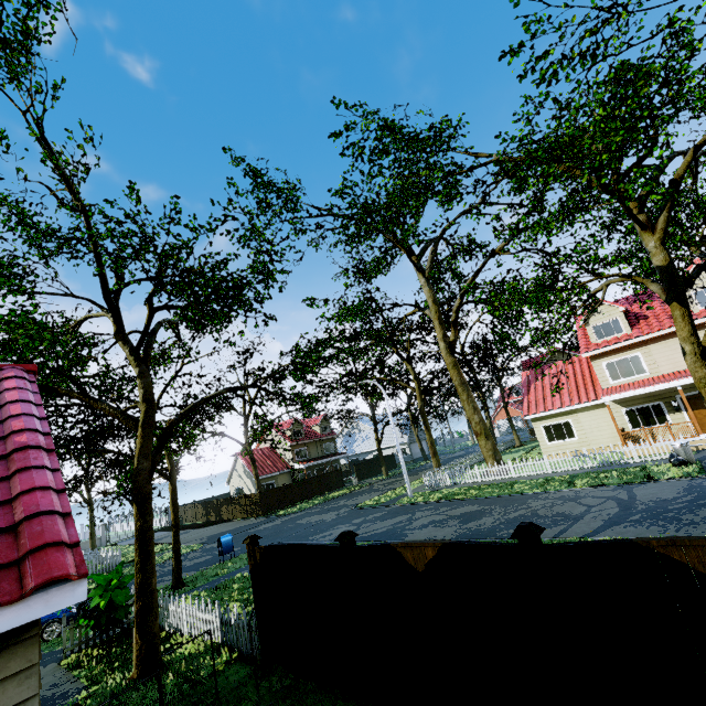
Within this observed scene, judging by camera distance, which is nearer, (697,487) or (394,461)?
(697,487)

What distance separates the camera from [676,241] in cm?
1091

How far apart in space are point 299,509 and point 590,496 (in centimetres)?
2461

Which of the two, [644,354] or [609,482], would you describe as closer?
[609,482]

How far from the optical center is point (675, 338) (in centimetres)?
2016

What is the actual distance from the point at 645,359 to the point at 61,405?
3119 centimetres

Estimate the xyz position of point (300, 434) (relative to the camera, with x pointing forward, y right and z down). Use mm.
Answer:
(46156, -6851, 10602)

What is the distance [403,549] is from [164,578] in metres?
18.8

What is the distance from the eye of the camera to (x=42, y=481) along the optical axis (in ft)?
13.9

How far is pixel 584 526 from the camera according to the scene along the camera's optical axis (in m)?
11.6

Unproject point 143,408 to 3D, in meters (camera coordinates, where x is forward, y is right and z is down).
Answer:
(9.38, -5.55, 1.48)

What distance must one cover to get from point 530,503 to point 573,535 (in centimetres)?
501

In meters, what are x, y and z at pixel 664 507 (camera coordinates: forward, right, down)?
(11.55, 10.20, 5.07)

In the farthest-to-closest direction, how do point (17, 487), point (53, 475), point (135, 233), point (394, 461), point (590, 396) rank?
1. point (394, 461)
2. point (590, 396)
3. point (135, 233)
4. point (53, 475)
5. point (17, 487)

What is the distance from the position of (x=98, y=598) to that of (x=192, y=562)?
11.7 meters

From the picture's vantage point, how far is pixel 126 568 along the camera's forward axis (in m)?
22.6

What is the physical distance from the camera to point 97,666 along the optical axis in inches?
365

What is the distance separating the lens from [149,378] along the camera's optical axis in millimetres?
9812

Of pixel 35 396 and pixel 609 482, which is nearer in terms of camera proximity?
pixel 35 396

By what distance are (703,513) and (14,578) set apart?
15.5 metres

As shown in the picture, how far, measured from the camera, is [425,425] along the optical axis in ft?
113

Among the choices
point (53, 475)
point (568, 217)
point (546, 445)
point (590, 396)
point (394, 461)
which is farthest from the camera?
point (394, 461)

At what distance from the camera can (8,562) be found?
3.37 metres
